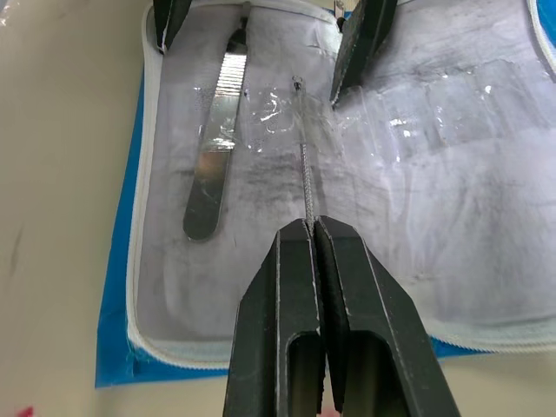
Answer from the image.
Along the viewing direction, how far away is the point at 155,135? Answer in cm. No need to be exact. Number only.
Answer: 12
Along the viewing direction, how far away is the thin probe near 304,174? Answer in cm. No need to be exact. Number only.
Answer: 12
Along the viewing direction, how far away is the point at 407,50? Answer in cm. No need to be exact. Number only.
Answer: 15
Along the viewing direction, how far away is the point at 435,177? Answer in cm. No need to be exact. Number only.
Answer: 12
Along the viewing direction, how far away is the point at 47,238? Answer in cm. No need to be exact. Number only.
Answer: 11
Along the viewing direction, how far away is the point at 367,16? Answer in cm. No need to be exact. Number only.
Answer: 13
